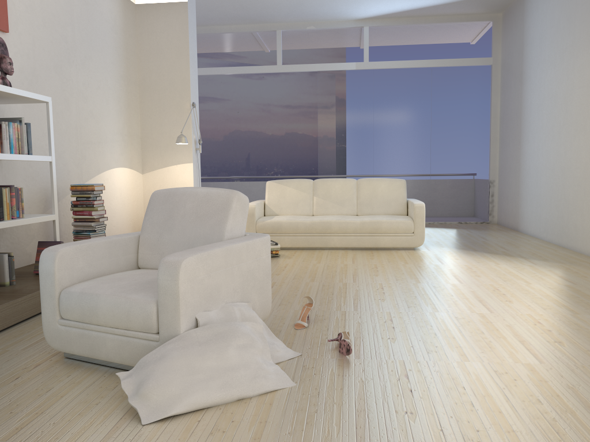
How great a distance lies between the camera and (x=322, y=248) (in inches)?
245

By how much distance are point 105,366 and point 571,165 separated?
5.54 m

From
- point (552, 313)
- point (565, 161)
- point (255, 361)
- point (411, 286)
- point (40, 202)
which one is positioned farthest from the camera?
point (565, 161)

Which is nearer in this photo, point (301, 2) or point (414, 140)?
point (301, 2)

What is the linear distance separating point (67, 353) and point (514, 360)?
7.33 feet

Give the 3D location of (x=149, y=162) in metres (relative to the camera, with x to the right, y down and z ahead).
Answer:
(-1.97, -0.80, 6.90)

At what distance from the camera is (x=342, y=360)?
255 centimetres

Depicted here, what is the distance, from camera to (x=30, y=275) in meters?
3.98

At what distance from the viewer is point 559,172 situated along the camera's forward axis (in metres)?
6.27

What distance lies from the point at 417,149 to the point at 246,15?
3.72 meters

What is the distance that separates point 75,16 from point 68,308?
3885 millimetres

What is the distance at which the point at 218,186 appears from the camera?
1061 centimetres

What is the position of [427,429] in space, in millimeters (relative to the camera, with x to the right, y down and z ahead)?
(480, 758, 1853)

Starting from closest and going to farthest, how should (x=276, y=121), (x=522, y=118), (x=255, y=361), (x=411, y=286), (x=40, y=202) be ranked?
1. (x=255, y=361)
2. (x=411, y=286)
3. (x=40, y=202)
4. (x=522, y=118)
5. (x=276, y=121)

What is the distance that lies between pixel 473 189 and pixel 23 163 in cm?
716

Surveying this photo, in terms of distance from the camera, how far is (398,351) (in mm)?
2666

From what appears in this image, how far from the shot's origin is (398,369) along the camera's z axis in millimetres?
2424

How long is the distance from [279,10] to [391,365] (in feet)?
23.6

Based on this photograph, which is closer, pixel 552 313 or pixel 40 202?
pixel 552 313

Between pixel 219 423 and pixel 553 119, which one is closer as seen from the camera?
pixel 219 423

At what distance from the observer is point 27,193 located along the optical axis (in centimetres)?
446

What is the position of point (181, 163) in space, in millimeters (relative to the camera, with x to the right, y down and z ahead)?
(-1528, -777, 6859)

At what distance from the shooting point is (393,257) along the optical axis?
559 centimetres
